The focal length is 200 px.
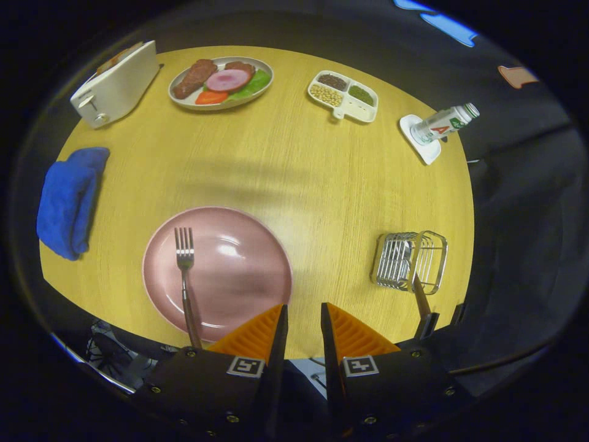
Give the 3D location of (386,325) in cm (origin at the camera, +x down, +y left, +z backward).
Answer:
(24.6, -18.5, -32.9)

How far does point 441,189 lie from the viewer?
0.42 meters

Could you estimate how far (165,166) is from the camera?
26.5 centimetres

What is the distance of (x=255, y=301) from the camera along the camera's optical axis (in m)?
0.26

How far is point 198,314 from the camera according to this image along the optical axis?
0.784 ft

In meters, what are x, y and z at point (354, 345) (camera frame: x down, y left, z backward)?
(0.073, -0.030, -0.081)

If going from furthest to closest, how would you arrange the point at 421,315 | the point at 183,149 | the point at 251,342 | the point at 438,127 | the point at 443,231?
1. the point at 443,231
2. the point at 438,127
3. the point at 183,149
4. the point at 421,315
5. the point at 251,342

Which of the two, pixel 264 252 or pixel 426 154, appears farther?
pixel 426 154

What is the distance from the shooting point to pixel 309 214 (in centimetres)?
31.4

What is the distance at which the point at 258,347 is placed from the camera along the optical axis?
83 millimetres

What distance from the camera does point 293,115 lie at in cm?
33.6

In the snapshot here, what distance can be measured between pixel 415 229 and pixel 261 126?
15.11 inches

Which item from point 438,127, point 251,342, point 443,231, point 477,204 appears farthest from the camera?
point 477,204

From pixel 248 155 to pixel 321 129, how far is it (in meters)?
0.15

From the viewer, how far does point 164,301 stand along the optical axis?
221 millimetres

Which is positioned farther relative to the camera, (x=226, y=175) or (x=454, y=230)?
(x=454, y=230)

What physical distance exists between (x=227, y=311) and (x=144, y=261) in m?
0.14

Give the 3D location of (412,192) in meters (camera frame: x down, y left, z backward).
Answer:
(-0.075, -0.257, -0.385)

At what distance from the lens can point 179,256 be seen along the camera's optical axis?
0.24 metres

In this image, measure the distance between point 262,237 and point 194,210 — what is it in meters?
0.10

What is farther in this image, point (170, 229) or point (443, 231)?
point (443, 231)

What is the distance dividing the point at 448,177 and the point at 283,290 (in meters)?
0.55

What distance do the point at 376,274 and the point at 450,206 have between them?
34.1 centimetres
